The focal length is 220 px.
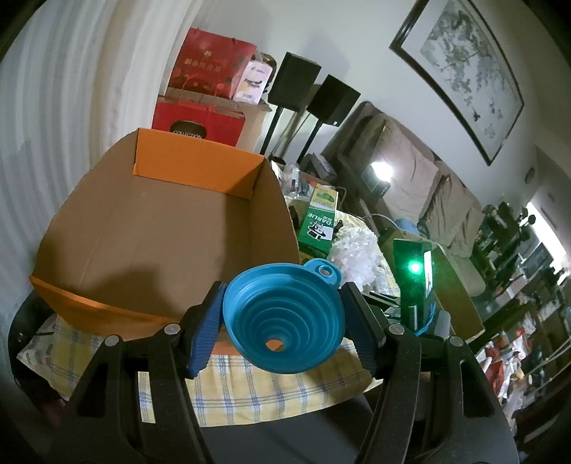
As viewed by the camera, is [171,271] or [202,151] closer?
[171,271]

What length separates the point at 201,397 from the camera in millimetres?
153

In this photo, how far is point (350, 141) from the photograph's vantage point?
43.83 inches

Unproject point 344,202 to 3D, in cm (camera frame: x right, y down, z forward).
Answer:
(28.1, -13.3, 95.5)

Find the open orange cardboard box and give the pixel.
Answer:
(161, 214)

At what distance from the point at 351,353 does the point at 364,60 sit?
4.091 feet

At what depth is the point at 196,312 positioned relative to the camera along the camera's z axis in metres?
0.087

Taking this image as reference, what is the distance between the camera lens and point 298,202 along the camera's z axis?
44.7cm

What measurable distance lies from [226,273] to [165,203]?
15.2 centimetres

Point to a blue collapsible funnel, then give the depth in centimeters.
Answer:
(286,314), 11.5 centimeters

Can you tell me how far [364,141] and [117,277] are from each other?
3.879ft

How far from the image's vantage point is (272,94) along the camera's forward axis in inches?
27.01

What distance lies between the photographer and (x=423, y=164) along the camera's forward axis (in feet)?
3.554

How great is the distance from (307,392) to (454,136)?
1847mm

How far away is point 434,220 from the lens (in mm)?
1276

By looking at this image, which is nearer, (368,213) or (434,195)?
(368,213)

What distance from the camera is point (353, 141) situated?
110.8cm

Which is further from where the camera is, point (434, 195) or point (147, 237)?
point (434, 195)

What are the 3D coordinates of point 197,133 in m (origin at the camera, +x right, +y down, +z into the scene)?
(-0.237, -0.275, 0.535)
